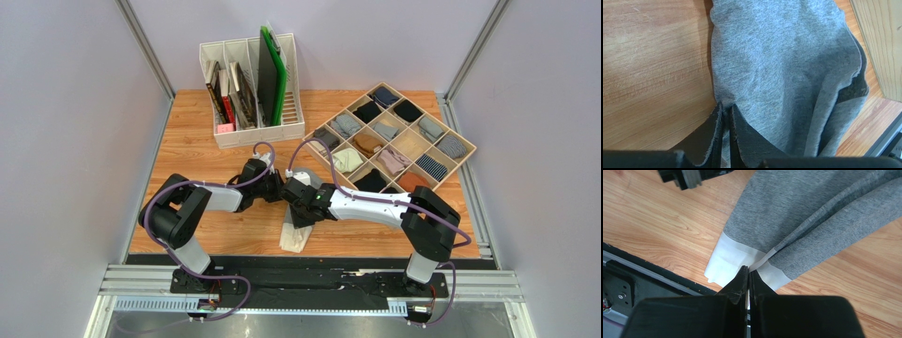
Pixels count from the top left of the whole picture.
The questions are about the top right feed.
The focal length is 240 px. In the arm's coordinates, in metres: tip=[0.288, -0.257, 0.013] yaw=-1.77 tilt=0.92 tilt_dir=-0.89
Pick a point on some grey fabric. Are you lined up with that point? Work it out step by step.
Grey fabric: pixel (775, 44)
Where the gripper would land if it went straight down: (720, 107)
Error right in the picture ≈ 0.038 m
Error up in the picture ≈ 0.039 m
Picture right, in the arm's axes = (cos(yaw), sin(yaw)) = (cos(-1.77), sin(-1.77)) = (-0.198, -0.980)
Picture up, in the arm's axes = (-sin(yaw), cos(yaw)) = (0.980, -0.198)
Move = error right × picture right + error up × picture up = 0.038 × (-0.198, -0.980) + 0.039 × (0.980, -0.198) = (0.031, -0.045) m
New position = tip + move = (0.288, -0.257) + (0.031, -0.045) = (0.319, -0.302) m
Distance to move = √(0.031² + (-0.045)²) = 0.055 m
Lined up (within 0.02 m)? 0.055 ≥ 0.02, so no
